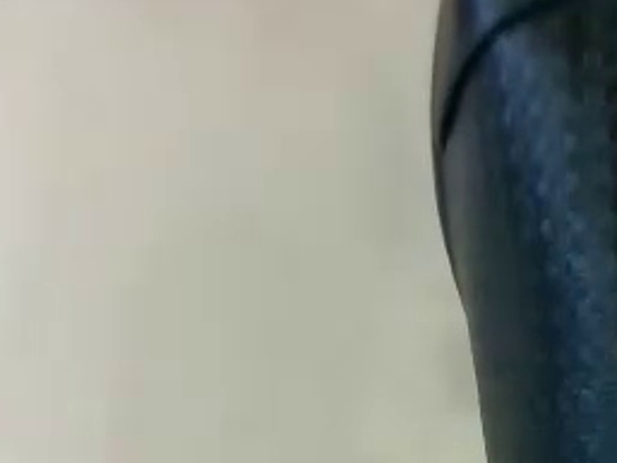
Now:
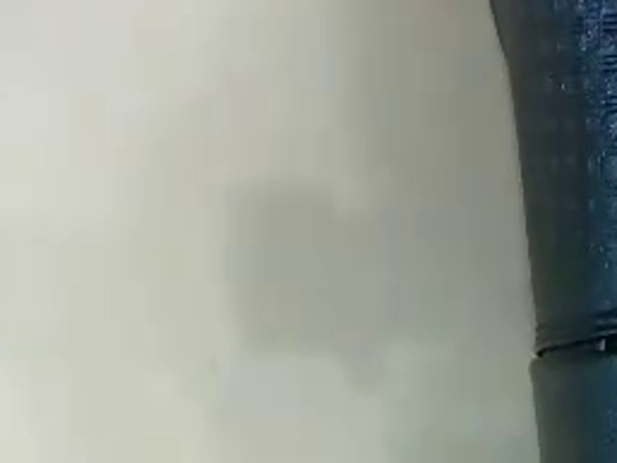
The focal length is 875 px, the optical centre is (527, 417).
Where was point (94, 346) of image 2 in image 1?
[41, 391]
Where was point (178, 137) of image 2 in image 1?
[92, 232]
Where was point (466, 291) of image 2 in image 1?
[275, 338]
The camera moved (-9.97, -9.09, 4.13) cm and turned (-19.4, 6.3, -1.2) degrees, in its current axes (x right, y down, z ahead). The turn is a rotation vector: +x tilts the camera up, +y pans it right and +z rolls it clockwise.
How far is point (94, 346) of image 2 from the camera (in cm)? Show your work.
In image 1: (41, 391)
Lens distortion: too large to triangulate
Depth: about 21.6 cm
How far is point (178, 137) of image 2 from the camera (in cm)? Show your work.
In image 1: (92, 232)
Lens distortion: too large to triangulate
Depth: about 17.9 cm
